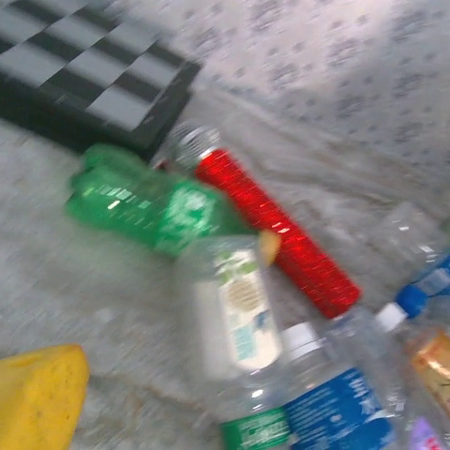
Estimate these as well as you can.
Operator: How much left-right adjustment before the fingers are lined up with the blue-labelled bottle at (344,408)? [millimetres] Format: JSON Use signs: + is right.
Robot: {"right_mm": 45}
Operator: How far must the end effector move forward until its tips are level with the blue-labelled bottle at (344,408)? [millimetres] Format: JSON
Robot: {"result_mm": 81}
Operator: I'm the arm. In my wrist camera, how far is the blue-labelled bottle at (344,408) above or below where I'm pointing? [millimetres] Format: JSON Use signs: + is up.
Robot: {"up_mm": -120}
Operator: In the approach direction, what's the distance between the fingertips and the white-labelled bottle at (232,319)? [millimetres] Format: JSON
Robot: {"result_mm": 107}
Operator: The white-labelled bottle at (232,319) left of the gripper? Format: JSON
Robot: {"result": true}
